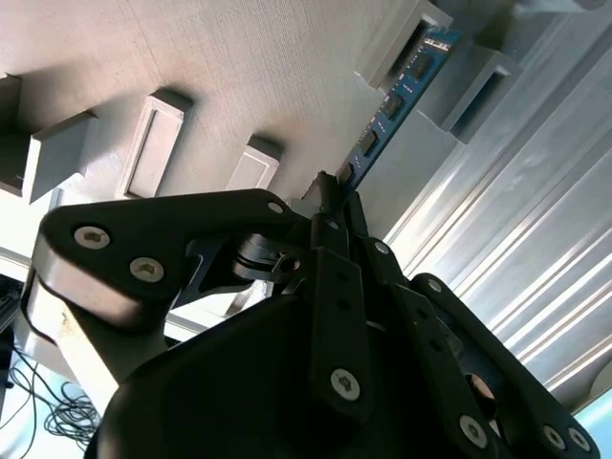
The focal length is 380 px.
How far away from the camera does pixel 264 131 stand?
0.595 ft

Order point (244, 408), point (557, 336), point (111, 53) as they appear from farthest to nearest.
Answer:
point (557, 336)
point (111, 53)
point (244, 408)

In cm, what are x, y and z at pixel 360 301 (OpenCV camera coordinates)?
(1.3, 1.8, 9.1)

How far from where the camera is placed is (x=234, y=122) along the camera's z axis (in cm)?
17.9

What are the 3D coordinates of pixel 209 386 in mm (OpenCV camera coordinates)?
(-16, 26, 62)

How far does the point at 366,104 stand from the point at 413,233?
3.22 inches

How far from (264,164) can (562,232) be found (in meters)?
0.17

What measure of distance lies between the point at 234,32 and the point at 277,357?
0.459 ft

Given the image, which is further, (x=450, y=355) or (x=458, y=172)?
(x=458, y=172)

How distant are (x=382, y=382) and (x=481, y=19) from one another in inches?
6.10

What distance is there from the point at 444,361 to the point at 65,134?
0.17 meters

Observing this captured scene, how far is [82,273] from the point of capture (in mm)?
69

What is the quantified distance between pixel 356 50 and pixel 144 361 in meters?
0.15

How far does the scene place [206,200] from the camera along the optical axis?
0.350 ft

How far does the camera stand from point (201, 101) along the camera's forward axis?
175mm

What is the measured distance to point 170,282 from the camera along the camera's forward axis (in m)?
0.08

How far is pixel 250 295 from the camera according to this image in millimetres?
245

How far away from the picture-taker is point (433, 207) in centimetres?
20.8

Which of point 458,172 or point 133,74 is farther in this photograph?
point 458,172

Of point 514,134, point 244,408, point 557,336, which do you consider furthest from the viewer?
point 557,336

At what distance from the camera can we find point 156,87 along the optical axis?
0.17 m

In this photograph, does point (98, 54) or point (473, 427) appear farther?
point (98, 54)

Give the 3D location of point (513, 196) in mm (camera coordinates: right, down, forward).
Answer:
(113, -16, 204)
